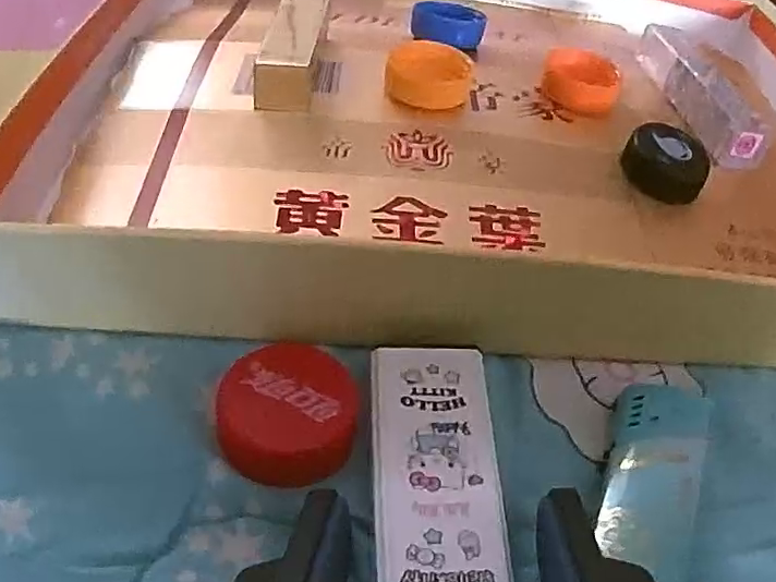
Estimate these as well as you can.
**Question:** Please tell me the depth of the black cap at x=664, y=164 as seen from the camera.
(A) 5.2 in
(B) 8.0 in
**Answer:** (B) 8.0 in

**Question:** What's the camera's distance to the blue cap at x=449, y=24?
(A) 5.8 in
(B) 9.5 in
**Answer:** (B) 9.5 in

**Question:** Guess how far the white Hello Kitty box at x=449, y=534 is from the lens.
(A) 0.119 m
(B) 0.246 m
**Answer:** (A) 0.119 m

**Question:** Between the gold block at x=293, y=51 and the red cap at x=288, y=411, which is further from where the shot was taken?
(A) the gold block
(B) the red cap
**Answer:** (A) the gold block

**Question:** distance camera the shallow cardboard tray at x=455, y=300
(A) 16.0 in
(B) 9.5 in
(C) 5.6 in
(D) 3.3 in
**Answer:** (C) 5.6 in

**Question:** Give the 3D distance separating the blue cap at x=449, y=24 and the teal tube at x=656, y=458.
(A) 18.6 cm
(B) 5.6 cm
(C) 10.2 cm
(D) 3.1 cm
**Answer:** (A) 18.6 cm

